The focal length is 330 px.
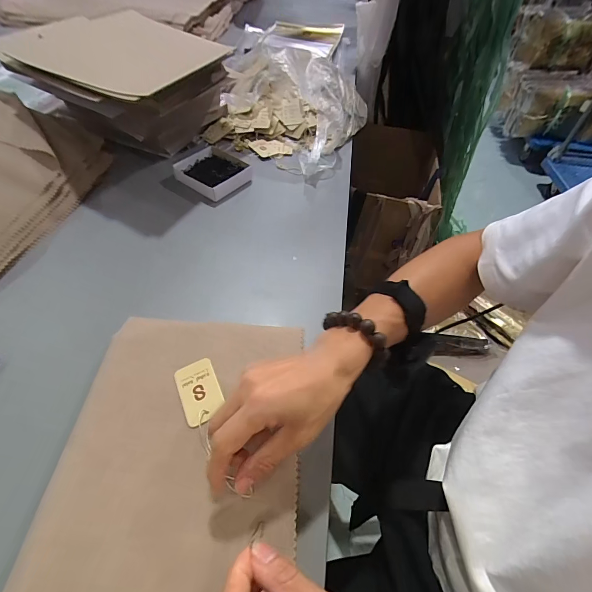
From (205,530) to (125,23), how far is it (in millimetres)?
827

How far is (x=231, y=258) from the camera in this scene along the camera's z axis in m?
0.554

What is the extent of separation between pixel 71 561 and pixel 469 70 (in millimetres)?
1287

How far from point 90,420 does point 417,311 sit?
33.9 cm

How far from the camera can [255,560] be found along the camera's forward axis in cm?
22.4

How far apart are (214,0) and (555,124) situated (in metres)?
1.916

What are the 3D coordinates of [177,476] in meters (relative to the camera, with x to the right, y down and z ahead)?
(-0.109, 0.167, 0.310)

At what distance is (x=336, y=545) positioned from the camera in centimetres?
84.7

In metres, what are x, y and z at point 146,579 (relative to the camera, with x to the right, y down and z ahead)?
(-0.118, 0.224, 0.265)

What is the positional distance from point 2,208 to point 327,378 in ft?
1.690

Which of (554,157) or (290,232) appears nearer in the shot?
(290,232)

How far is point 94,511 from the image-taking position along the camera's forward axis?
28.4cm

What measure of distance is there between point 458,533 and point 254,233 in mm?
467

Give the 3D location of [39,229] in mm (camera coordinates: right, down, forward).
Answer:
(-379, -99, 492)

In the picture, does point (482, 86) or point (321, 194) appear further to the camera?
point (482, 86)

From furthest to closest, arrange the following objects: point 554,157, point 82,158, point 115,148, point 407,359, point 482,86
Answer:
point 554,157 → point 482,86 → point 115,148 → point 82,158 → point 407,359

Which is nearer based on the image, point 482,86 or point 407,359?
point 407,359

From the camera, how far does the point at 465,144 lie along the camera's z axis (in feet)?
3.665

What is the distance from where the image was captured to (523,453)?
275mm

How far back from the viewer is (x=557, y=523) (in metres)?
0.235

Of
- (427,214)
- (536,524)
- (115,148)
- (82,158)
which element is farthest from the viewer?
(427,214)

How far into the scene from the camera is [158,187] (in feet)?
1.929

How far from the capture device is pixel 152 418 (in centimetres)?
33.4
